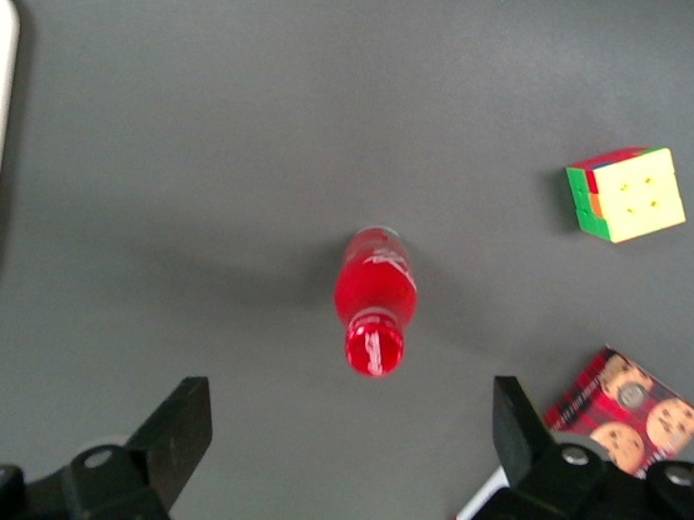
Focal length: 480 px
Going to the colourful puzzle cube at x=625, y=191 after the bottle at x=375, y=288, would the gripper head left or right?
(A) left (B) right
(B)
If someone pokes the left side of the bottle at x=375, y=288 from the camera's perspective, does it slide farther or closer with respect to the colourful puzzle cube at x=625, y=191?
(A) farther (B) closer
(B)
